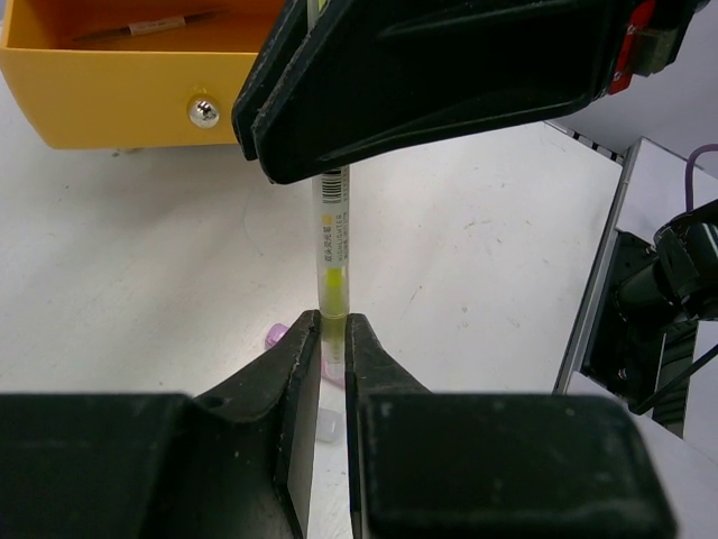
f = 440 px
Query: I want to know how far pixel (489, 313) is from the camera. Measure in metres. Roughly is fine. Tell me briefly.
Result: Close to 0.44 meters.
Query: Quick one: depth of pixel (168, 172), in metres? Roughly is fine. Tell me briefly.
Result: 0.44 meters.
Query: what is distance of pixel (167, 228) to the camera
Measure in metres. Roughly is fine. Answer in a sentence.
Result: Pixel (167, 228) sits about 0.41 meters away.
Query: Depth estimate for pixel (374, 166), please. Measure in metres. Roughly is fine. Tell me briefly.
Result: 0.50 meters or so.
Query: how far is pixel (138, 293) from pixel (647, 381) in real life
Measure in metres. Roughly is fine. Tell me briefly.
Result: Somewhere around 0.48 meters.
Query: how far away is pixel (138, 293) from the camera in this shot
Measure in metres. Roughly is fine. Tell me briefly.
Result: 0.37 meters from the camera.
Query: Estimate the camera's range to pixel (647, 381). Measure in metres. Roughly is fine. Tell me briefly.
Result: Somewhere near 0.43 meters.
